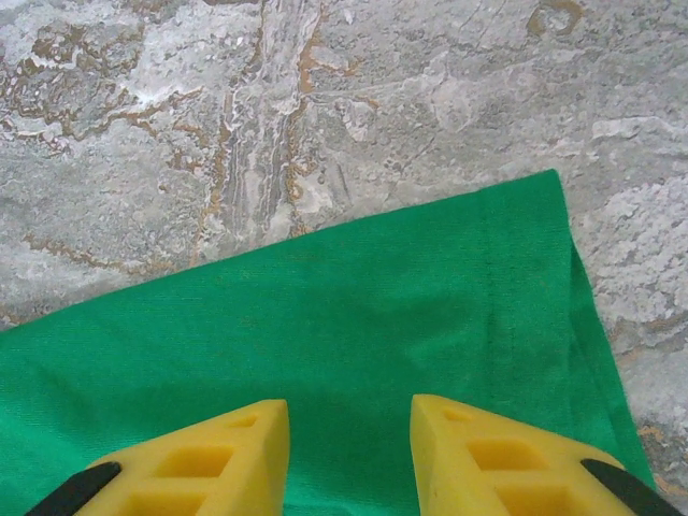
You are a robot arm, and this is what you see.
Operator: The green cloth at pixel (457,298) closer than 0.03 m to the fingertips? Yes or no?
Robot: No.
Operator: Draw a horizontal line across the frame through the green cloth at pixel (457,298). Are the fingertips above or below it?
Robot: Below.
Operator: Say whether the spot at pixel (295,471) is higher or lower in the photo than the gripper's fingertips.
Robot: Lower.
